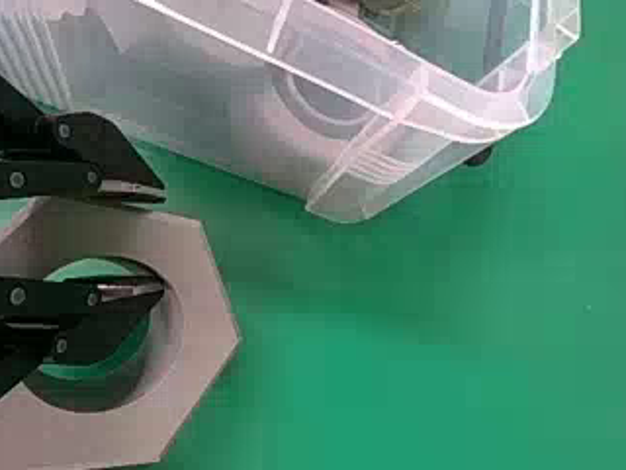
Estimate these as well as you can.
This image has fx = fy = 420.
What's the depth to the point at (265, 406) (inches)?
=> 8.9
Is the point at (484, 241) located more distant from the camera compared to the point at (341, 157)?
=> Yes
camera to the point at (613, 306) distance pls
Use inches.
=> 13.0
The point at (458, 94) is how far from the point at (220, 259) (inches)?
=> 6.1
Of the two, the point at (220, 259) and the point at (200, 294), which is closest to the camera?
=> point at (200, 294)
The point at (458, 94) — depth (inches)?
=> 5.5
